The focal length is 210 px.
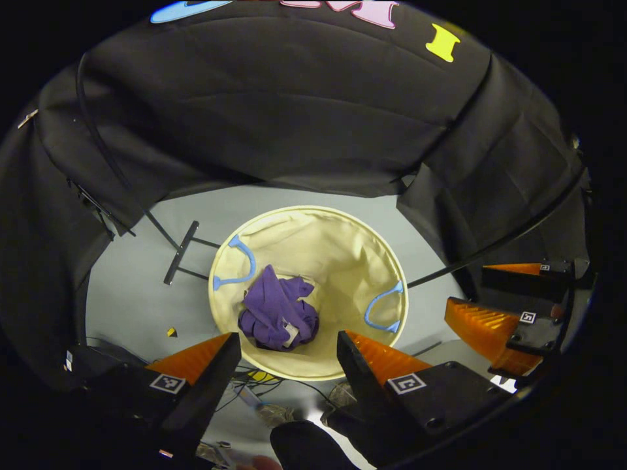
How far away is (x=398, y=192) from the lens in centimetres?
123.3

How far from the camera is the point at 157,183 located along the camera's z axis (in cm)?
76.2

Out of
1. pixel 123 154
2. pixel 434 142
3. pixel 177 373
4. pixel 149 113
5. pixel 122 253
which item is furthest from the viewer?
pixel 434 142

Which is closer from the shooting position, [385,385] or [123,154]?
[385,385]

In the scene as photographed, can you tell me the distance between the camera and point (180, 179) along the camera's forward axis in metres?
0.807

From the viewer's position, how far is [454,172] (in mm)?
874

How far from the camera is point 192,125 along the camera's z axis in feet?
1.788

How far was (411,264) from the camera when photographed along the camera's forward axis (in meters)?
1.087

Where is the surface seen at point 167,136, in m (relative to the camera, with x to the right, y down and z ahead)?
(-0.523, -0.425, 0.548)

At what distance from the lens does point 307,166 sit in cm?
89.4

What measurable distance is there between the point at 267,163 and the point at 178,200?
0.512 m

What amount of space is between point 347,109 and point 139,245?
3.460 feet

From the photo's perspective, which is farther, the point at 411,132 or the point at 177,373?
the point at 411,132

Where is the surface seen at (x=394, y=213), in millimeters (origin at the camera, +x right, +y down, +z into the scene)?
(504, -152, 1216)

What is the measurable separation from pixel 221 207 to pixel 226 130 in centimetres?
44.7

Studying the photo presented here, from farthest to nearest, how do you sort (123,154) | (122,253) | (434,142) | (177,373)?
(434,142), (122,253), (123,154), (177,373)

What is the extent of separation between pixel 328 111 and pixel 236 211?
65.8cm

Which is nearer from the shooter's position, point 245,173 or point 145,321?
point 145,321

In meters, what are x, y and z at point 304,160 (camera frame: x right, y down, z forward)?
(-0.032, -0.369, 0.856)

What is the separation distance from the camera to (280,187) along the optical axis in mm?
1041

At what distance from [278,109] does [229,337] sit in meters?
0.714

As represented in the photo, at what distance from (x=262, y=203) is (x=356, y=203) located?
523mm

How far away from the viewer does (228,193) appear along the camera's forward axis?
984 millimetres
